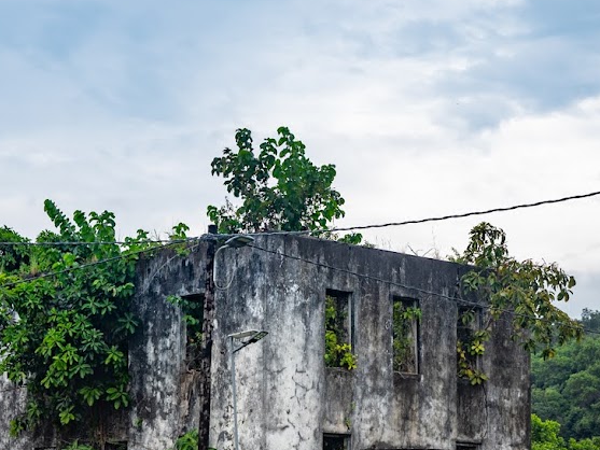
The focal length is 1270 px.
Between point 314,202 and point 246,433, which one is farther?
point 314,202

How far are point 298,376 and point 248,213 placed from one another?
15.7 ft

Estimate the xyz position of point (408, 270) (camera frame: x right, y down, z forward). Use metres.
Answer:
(2.11, 0.89, 24.59)

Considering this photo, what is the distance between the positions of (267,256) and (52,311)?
4.65 m

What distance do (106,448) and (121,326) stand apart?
2461 mm

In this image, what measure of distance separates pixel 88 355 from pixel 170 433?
2.28 metres

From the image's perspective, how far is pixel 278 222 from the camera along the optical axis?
2566 cm

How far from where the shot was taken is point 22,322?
24.3m

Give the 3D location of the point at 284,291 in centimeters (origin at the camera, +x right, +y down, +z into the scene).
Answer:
(-27, 117, 2237)

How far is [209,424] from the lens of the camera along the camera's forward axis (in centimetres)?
2108

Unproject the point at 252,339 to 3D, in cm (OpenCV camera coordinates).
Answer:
(-77, 186, 2044)

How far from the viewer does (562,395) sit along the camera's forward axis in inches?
2171

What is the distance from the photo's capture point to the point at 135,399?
78.2 feet

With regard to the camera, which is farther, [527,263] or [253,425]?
[527,263]

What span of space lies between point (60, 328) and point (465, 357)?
8.10 meters

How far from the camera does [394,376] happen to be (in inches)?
938

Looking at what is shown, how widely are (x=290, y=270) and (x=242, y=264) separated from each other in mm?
869

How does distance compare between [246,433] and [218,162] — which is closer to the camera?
[246,433]

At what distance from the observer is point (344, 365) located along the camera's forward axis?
23.0 metres

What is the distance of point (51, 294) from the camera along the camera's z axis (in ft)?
79.9

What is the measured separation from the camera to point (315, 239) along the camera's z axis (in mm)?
23019
